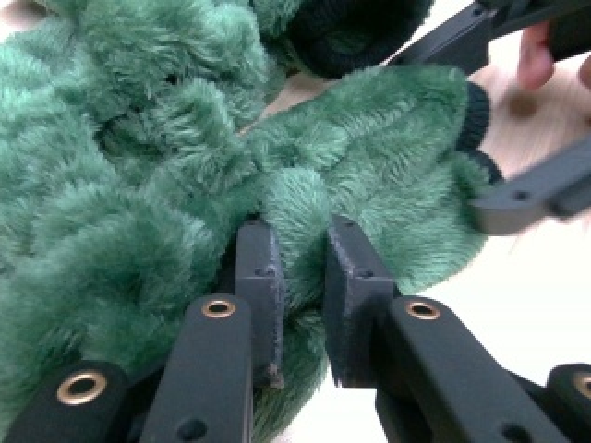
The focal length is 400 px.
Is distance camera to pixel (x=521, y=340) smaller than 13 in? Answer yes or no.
Yes
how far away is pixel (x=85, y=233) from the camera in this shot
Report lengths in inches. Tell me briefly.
About 2.9 in.
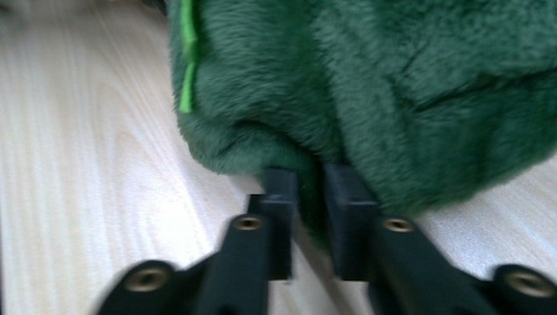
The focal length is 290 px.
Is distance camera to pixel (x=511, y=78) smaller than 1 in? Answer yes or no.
No
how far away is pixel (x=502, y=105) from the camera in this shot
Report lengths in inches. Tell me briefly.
About 2.7 in.
